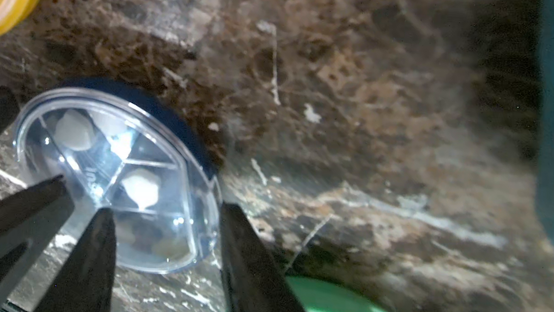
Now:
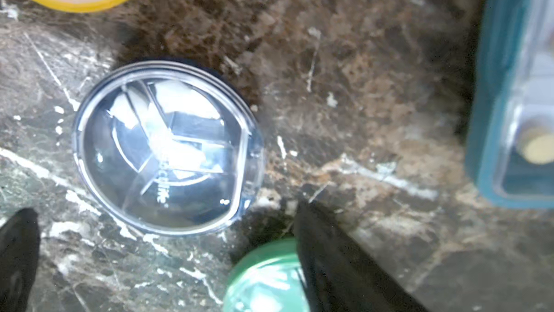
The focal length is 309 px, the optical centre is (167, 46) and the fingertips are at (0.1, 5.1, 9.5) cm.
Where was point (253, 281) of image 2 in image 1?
out of view
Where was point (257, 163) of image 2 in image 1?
[207, 199]
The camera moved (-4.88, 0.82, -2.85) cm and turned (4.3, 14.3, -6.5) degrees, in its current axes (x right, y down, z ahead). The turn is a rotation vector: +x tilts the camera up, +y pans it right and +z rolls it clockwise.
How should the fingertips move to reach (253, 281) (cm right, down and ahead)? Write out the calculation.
Same point in image 1: out of view, so can't triangulate
Depth ≈ 13.6 cm
Right of the camera ≈ 3.8 cm
Down from the camera ≈ 9.6 cm
Offset = (right, down, depth) - fingertips = (3.8, 9.6, 13.6) - (0.1, 5.1, 9.5) = (3.7, 4.5, 4.1) cm
Between the fingers? no
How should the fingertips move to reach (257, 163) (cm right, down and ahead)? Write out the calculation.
Same point in image 1: (207, 199)
Lens distortion: small
Corrected for the turn = (207, 199) rotated by (-4.3, -14.3, 6.5) degrees = (110, 229)
Disparity in x = 110 - 257 = -147 px
Pixels from centre = 110 - 167 = -57 px
Depth = (focal length × move right - pixels from centre × move ahead) / disparity = (309 × (-4.88) - (-57) × (-2.85)) / (-147) = (-1507.92 - 162.45) / (-147) = -1670.37 / (-147) = 11.4 cm
Right of the camera ≈ 3.3 cm
Down from the camera ≈ 4.0 cm
Offset = (right, down, depth) - fingertips = (3.3, 4.0, 11.4) - (0.1, 5.1, 9.5) = (3.2, -1.1, 1.9) cm
Between the fingers? no
